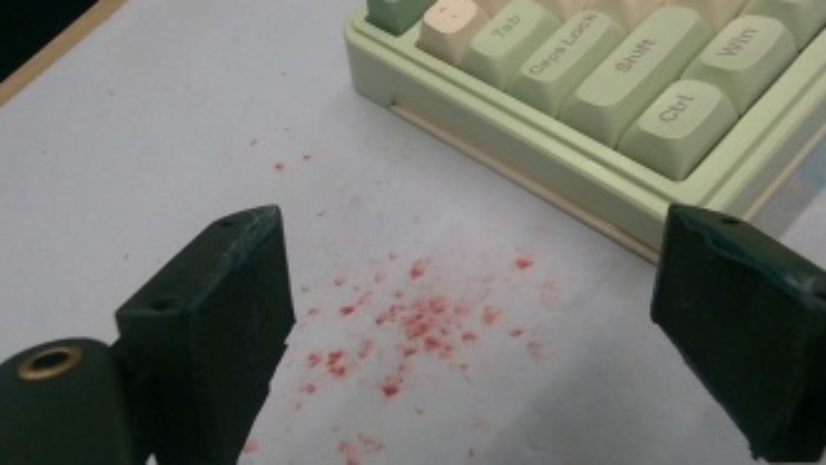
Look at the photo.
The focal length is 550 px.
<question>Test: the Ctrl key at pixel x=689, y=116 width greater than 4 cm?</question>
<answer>no</answer>
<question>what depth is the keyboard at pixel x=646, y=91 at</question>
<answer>13.2 cm</answer>
